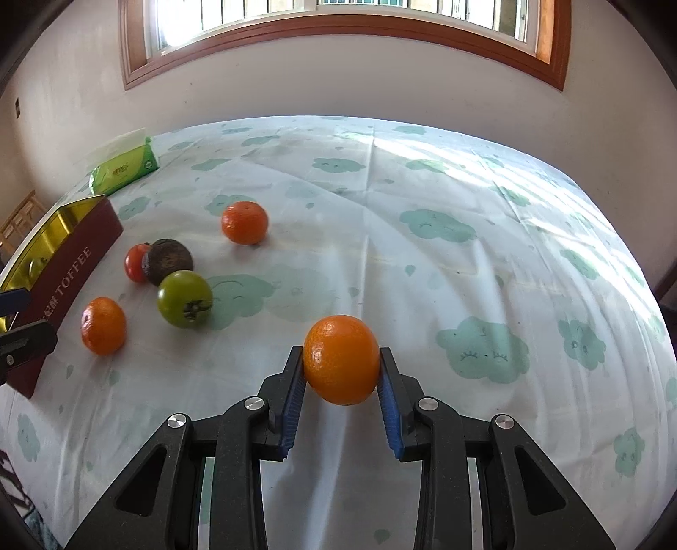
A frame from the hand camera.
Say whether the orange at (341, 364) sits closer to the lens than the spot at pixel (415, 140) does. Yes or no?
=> Yes.
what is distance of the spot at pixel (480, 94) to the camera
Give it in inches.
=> 19.7 inches.
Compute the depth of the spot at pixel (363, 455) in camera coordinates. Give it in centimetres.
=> 10.5 centimetres.
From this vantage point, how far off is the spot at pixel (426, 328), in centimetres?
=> 15.1 centimetres.
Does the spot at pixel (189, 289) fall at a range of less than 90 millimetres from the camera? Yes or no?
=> No.
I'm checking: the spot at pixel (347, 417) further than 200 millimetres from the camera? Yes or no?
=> No.
